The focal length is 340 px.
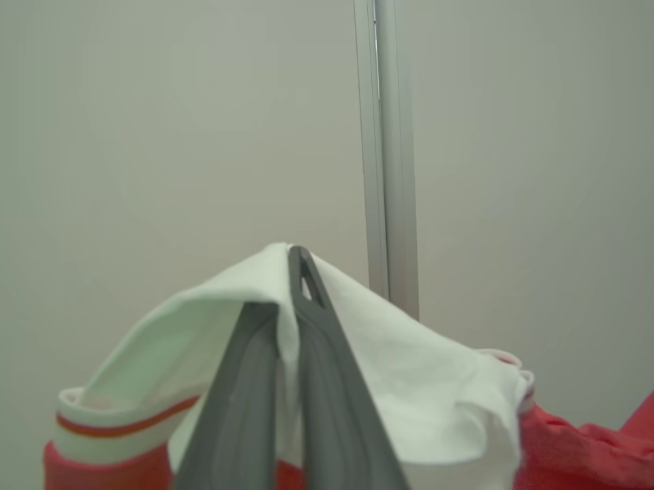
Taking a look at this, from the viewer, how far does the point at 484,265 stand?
479mm

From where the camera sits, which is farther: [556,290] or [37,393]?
[556,290]

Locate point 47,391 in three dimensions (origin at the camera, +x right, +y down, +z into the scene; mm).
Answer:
(-282, 150, 308)

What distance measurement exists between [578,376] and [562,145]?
35.3 centimetres

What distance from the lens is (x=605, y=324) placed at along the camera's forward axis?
0.561m

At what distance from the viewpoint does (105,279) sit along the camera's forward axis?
32.1 cm

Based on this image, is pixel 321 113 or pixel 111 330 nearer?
pixel 111 330

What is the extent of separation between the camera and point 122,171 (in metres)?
0.320

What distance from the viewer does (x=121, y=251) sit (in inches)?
12.75

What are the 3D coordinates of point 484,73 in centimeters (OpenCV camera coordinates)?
(21.4, -23.4, 46.2)

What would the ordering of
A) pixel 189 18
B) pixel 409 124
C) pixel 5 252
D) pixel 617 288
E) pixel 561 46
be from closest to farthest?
pixel 5 252
pixel 189 18
pixel 409 124
pixel 561 46
pixel 617 288

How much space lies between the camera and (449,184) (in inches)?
17.94

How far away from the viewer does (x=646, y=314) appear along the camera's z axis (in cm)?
59.2

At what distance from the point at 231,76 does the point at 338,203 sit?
0.187 metres

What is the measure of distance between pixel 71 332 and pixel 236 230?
0.196m

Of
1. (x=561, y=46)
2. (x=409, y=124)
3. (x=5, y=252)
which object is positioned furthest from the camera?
(x=561, y=46)

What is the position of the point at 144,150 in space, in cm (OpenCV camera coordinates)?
(-18.9, -9.9, 32.7)

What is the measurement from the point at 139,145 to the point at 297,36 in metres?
0.217

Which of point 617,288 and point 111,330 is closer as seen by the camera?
point 111,330

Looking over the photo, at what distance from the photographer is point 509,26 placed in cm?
46.6

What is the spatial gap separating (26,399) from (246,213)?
292 mm

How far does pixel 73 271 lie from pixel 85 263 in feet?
0.046

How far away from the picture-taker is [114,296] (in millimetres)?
325
